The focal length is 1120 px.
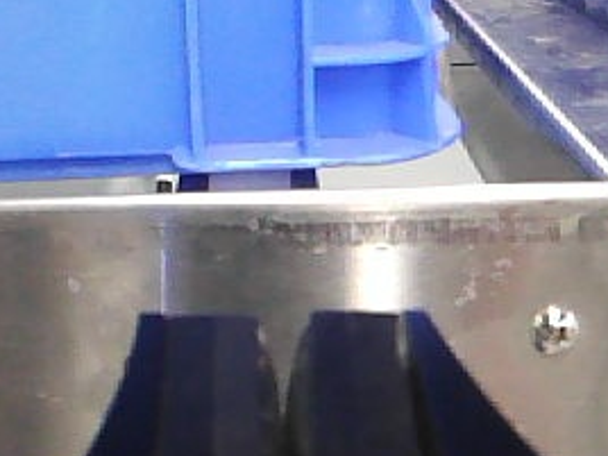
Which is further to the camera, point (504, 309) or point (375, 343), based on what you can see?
point (504, 309)

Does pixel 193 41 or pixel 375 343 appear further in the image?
pixel 193 41

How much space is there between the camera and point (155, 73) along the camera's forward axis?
0.263 m

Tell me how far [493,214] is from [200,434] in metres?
0.158

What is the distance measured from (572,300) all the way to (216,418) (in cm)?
15.0

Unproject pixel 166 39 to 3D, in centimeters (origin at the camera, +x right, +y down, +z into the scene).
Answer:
(-3.2, -4.4, 26.1)

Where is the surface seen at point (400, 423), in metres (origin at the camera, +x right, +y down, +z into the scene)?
(0.008, 0.016, 0.096)

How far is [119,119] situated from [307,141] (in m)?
0.046

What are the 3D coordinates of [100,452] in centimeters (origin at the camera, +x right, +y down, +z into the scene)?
(-1.6, 1.8, 9.2)

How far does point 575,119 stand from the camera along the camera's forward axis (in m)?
0.366

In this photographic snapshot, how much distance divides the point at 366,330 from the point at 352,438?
0.66 inches

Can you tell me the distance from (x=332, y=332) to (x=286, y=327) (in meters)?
0.145

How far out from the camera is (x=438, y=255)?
9.62 inches

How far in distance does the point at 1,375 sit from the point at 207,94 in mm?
79

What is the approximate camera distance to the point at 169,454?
9.1cm

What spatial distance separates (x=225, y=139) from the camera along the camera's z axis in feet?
0.880

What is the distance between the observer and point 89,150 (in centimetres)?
26.5

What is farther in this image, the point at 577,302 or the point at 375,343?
the point at 577,302

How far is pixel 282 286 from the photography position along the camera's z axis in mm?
253

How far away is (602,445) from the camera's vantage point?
233mm

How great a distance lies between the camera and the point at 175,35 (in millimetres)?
261
